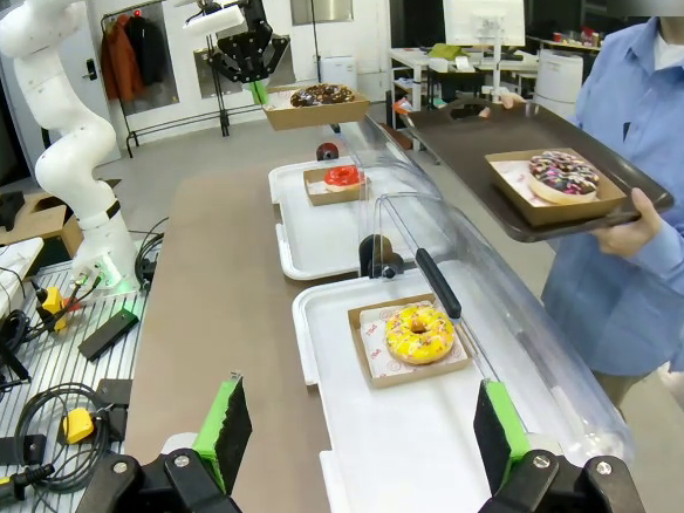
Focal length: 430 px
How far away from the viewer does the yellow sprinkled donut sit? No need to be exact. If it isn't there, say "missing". 554 mm
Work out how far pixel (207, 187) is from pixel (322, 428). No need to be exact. 751 mm
